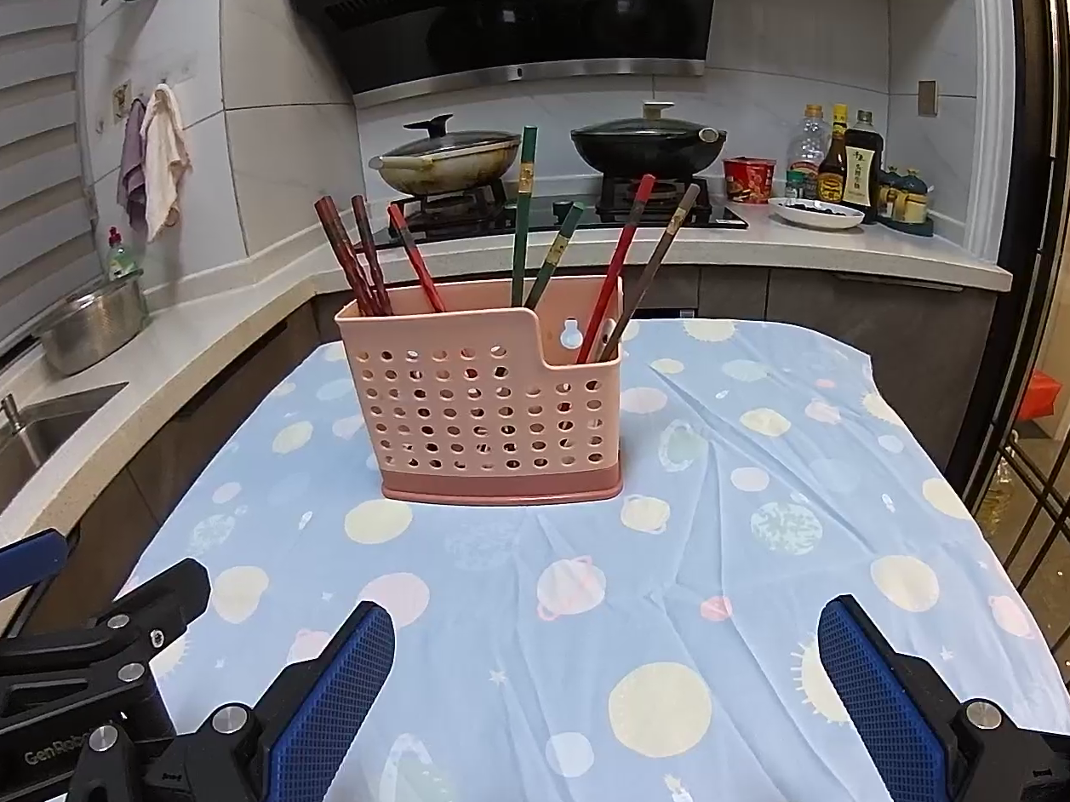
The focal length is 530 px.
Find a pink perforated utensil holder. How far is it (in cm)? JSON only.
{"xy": [478, 408], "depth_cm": 33.4}
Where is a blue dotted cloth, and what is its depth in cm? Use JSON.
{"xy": [606, 773], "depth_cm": 21.7}
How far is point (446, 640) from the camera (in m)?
0.279
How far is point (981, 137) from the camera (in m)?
0.718
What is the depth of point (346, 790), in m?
0.200
